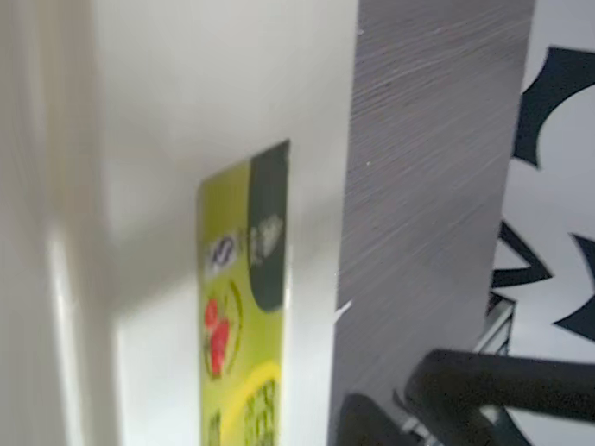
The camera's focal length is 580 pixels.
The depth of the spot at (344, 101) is 13.9 centimetres.
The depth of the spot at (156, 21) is 8.7 centimetres.
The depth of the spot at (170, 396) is 12.0 centimetres.
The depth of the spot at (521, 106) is 62.6 centimetres.
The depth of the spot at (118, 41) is 8.3 centimetres.
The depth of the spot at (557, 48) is 59.4 centimetres.
